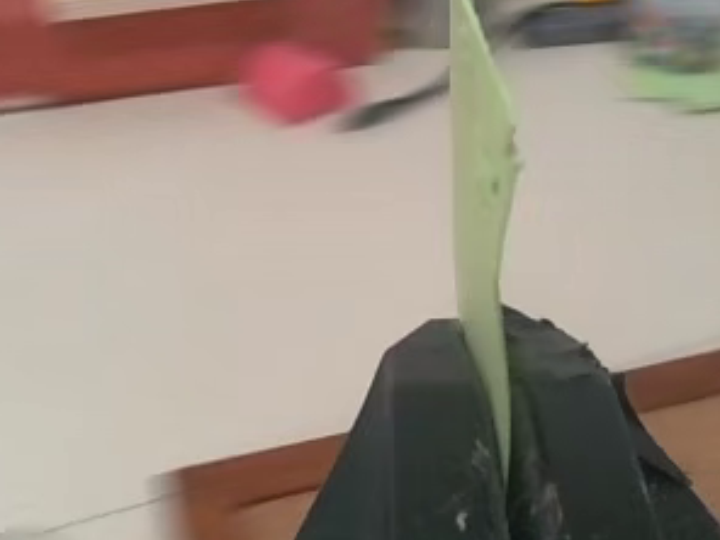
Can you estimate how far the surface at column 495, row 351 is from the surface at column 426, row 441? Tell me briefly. About 0.5 inches.
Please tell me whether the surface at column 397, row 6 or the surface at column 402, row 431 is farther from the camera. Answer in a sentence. The surface at column 397, row 6 is more distant.
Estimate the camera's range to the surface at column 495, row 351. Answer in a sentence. I'd estimate 3.1 inches.
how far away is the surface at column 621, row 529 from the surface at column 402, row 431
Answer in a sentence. I'd say 0.7 inches.
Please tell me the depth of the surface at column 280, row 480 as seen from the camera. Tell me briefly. About 11.3 inches.
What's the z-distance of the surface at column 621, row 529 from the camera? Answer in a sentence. I'd say 2.5 inches.
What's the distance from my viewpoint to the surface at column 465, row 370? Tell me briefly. Maybe 3.1 inches.
